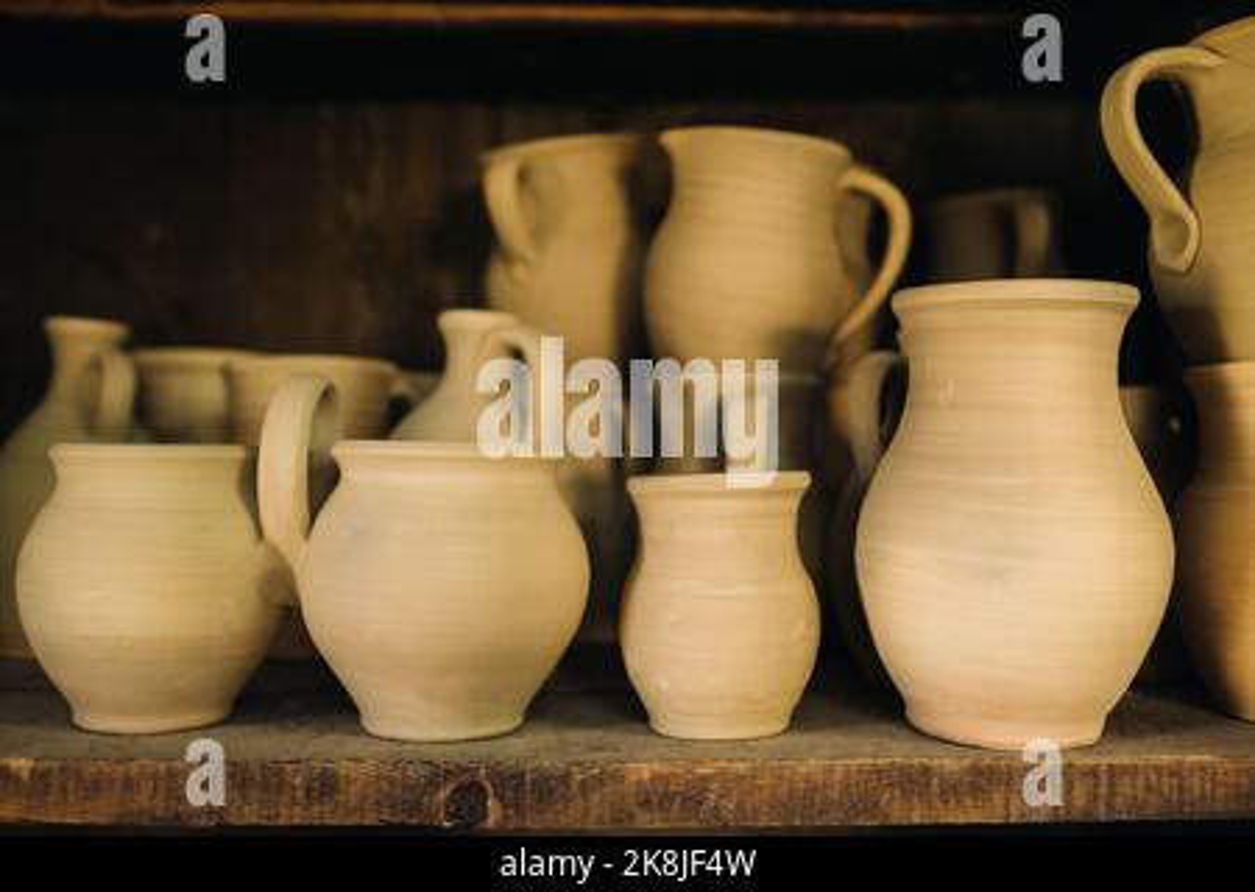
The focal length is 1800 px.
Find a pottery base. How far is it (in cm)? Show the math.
Location: (1002, 731)
Edge pixels: (907, 720), (1097, 737)
Size in pixels = √((1097 - 907)² + (737 - 720)²) = 191 px
Physical size ≈ 8.1 cm
Depth = focal length × physical size / size in pixels = 1800 × 8.1 / 191 = 76.3 cm
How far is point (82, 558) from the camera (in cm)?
78.0
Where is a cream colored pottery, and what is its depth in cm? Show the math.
Location: (1013, 519)
Edge pixels: (1013, 280), (1013, 748)
Size in pixels = 748 - 280 = 468 px
Physical size ≈ 19.7 cm
Depth = focal length × physical size / size in pixels = 1800 × 19.7 / 468 = 75.8 cm
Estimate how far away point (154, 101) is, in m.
1.077
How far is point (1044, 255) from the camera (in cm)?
93.8
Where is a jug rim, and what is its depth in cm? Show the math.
Location: (1019, 294)
Edge pixels: (893, 296), (1136, 291)
Size in pixels = √((1136 - 893)² + (296 - 291)²) = 243 px
Physical size ≈ 10.2 cm
Depth = focal length × physical size / size in pixels = 1800 × 10.2 / 243 = 75.6 cm
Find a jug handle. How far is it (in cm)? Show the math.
Location: (1142, 160)
Edge pixels: (1142, 57), (1169, 268)
Size in pixels = √((1169 - 1142)² + (268 - 57)²) = 213 px
Physical size ≈ 9.7 cm
Depth = focal length × physical size / size in pixels = 1800 × 9.7 / 213 = 82.0 cm
